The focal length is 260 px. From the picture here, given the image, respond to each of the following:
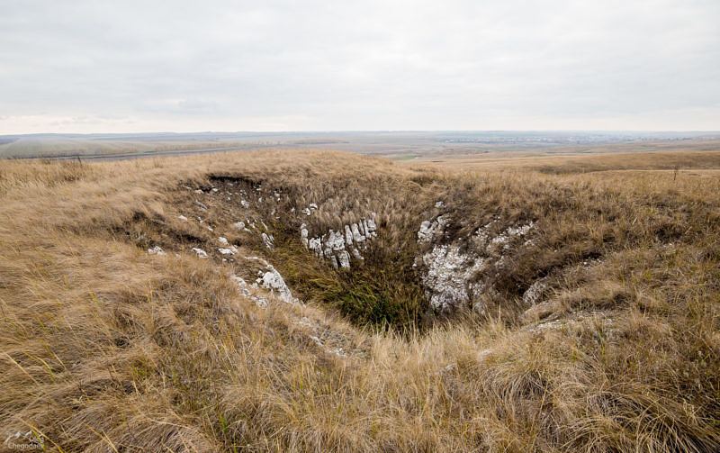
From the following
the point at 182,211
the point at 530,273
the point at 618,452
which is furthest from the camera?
the point at 182,211

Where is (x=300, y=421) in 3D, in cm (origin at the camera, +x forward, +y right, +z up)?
(263, -60, -196)

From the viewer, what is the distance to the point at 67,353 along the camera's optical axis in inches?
122

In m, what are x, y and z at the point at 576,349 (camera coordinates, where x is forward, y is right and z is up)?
(3.44, 2.85, -1.62)

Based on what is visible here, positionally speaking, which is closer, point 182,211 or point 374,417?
point 374,417

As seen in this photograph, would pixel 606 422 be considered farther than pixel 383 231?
No

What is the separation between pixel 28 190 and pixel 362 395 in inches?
496

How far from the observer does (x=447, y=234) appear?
33.9 feet

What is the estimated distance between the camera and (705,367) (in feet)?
9.14

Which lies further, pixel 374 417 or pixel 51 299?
pixel 51 299

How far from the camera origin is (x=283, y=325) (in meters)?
4.70

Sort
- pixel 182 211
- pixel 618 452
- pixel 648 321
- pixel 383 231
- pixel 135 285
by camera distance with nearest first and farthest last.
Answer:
pixel 618 452 → pixel 648 321 → pixel 135 285 → pixel 182 211 → pixel 383 231

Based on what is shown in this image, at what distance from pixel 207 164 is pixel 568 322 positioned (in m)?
15.5

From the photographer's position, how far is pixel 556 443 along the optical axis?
2.49 m

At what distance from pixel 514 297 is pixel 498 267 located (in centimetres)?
138

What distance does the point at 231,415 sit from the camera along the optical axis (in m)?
2.69

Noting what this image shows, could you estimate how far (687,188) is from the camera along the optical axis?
27.2 feet

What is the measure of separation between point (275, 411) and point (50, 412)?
2038 mm

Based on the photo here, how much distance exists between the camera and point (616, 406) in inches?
106

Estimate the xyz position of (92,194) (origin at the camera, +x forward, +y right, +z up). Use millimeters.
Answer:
(8500, -8720, 1055)

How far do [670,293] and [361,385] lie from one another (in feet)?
17.6

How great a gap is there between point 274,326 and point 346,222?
23.1 ft

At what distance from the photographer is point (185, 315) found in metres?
4.14
